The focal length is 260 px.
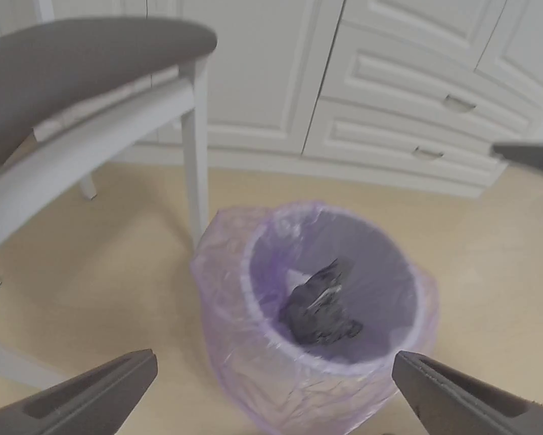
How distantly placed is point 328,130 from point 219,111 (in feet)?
0.950

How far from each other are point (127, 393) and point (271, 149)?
2.291 ft

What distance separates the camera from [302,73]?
1.844ft

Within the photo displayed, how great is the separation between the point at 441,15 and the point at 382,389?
72.6 cm

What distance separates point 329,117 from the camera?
0.650 m

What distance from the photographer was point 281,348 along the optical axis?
0.751 ft

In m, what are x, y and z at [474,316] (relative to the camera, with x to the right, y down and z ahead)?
(0.528, 0.252, 0.545)

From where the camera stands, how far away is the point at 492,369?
0.448 metres

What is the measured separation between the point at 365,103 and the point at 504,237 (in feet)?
2.527

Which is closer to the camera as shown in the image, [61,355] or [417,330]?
[417,330]

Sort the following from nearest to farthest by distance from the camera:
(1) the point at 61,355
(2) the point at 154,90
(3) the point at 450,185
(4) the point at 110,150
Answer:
(4) the point at 110,150
(2) the point at 154,90
(1) the point at 61,355
(3) the point at 450,185

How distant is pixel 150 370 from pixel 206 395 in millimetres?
377

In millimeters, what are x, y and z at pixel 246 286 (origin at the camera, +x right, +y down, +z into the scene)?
(-26, 72, 267)

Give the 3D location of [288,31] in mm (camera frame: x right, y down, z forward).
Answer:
(36, -394, 489)

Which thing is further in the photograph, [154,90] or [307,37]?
[307,37]

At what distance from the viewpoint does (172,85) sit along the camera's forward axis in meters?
0.249

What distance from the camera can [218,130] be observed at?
2.185ft

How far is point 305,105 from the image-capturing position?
624mm

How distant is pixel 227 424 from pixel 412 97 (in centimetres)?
81.7

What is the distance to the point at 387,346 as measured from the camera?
25.3cm

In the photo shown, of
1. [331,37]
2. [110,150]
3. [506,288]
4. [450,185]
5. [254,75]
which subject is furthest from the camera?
[450,185]

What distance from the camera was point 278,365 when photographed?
229 millimetres
